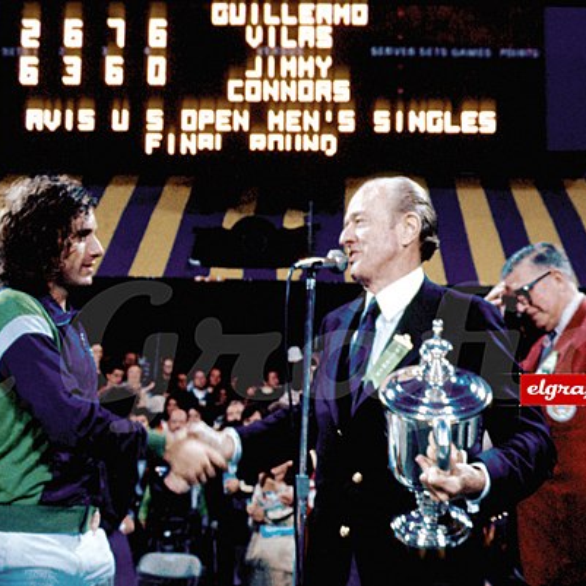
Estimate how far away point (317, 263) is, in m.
2.326
